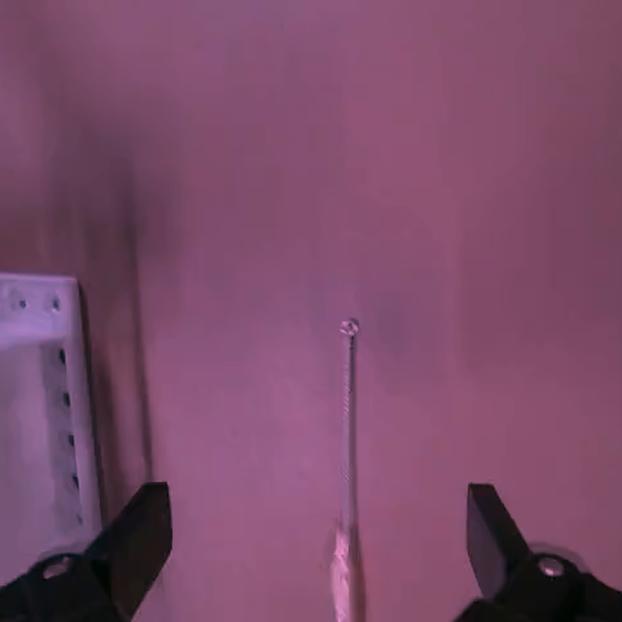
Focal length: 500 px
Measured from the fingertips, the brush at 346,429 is 0.077 m away.
